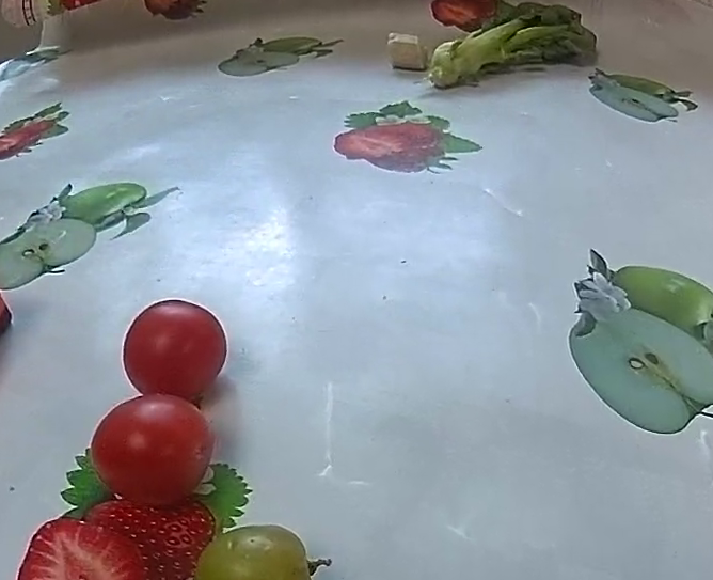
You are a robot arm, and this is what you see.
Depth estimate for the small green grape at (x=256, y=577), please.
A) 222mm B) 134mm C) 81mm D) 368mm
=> B
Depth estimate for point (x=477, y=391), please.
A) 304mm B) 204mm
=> B
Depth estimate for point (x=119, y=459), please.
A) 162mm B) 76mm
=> A
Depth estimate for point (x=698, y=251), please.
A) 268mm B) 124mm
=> A
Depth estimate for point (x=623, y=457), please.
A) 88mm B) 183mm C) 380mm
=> B
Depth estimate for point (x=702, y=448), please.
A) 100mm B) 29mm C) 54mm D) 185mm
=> D
